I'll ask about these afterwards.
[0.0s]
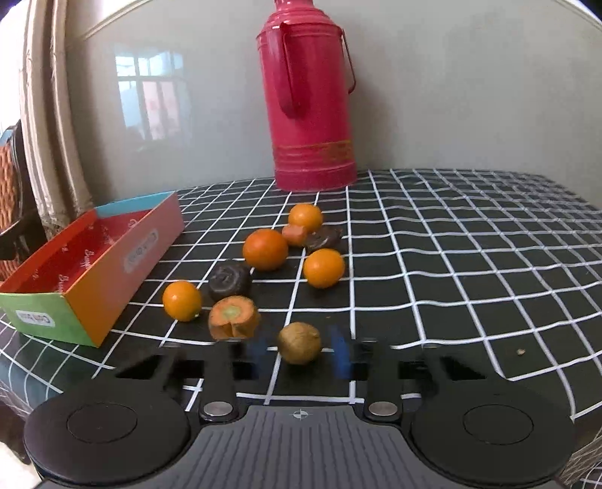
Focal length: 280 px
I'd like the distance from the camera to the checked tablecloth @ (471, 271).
217 mm.

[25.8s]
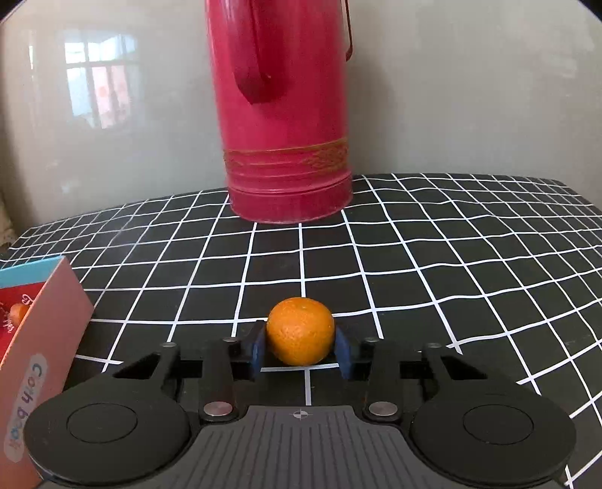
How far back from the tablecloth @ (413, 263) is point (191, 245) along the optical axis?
46 mm.

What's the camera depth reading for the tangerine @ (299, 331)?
136 mm.

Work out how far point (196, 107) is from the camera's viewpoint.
331 mm.

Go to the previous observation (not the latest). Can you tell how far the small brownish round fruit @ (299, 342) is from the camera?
154 mm.

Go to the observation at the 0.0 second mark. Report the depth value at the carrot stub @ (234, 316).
175 mm.

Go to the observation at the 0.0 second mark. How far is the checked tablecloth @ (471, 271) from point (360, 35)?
491 mm.

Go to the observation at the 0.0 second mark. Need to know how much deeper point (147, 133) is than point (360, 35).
143 mm.

